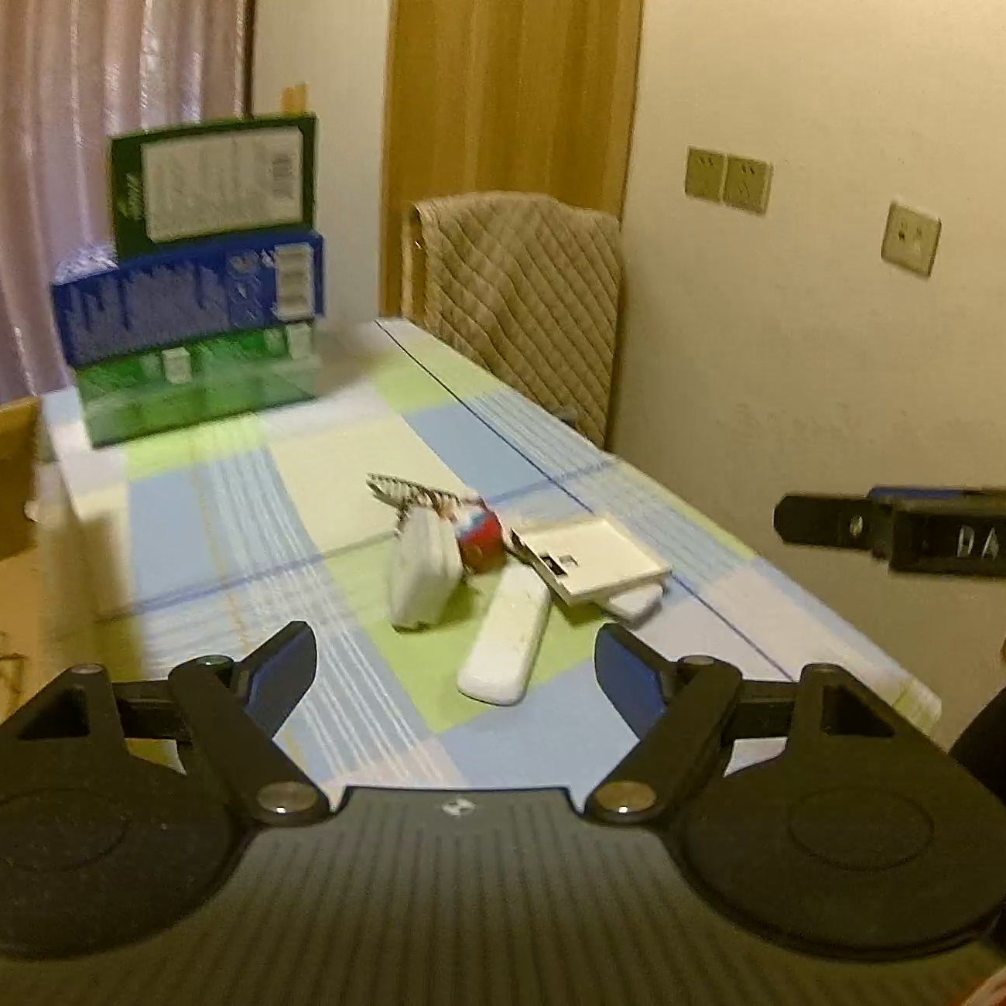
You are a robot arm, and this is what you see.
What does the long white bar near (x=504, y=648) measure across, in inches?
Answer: 1.6 inches
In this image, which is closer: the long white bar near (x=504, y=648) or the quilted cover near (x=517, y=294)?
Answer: the long white bar
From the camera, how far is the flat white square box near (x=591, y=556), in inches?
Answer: 16.2 inches
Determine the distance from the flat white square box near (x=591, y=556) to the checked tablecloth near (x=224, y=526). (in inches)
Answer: 11.5 inches
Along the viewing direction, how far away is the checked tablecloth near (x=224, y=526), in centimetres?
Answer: 44.6 centimetres
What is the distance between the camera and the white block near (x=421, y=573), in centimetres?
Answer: 34.3 centimetres
